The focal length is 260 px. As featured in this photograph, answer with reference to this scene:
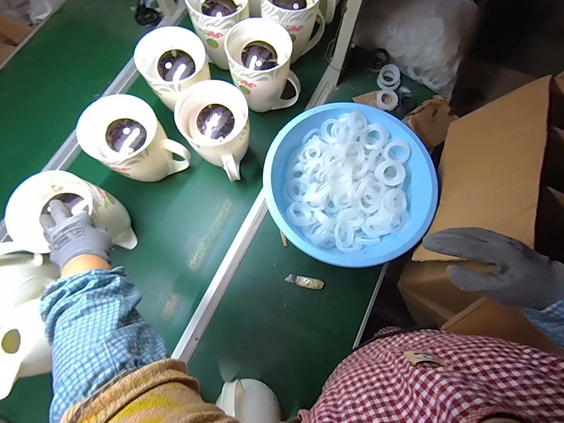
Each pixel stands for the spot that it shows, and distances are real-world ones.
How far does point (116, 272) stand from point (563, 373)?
0.54 meters

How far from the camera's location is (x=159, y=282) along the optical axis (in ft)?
2.24

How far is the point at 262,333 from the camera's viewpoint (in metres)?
0.60

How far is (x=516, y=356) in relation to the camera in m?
0.28

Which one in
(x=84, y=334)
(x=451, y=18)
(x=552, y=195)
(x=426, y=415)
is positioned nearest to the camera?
(x=426, y=415)

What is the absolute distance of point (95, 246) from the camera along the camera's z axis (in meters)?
0.42

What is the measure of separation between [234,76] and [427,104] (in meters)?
0.55

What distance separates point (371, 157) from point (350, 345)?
44.2 centimetres

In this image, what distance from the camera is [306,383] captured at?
552 millimetres

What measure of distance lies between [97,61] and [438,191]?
3.638ft

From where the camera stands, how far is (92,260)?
1.305 feet

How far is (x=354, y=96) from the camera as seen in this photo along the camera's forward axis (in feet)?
2.62

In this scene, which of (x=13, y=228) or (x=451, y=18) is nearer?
(x=13, y=228)

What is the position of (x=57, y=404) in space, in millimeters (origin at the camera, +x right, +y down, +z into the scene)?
(-214, 184, 247)

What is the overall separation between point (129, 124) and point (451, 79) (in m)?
0.87

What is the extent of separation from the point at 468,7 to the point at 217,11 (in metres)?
0.69

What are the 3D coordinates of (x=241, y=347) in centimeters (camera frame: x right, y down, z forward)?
(-9.2, 31.1, 59.0)

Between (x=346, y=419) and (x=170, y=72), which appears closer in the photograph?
(x=346, y=419)

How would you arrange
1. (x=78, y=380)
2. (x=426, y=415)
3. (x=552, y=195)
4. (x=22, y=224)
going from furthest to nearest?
(x=22, y=224) → (x=552, y=195) → (x=78, y=380) → (x=426, y=415)

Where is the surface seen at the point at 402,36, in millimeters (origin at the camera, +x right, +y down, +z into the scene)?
(338, -489, 724)

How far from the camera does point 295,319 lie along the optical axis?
610 millimetres

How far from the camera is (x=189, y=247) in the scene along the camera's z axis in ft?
2.41

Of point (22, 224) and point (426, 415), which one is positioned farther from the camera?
point (22, 224)
